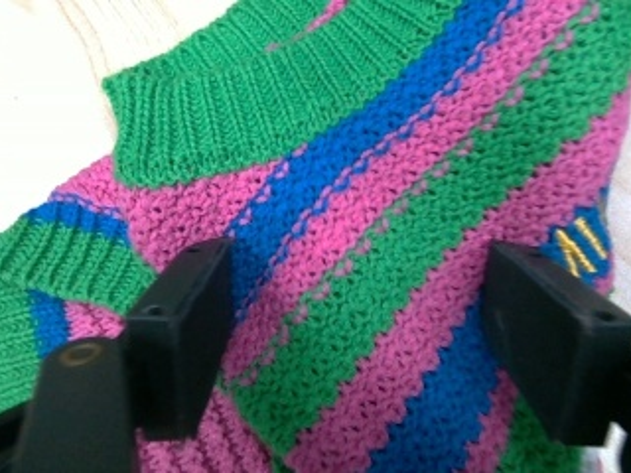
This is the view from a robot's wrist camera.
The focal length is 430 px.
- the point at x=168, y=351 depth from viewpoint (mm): 60
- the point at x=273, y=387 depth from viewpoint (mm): 87
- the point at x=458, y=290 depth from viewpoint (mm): 85
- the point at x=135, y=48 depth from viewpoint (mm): 122
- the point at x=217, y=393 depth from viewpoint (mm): 93
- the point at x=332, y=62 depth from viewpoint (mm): 93
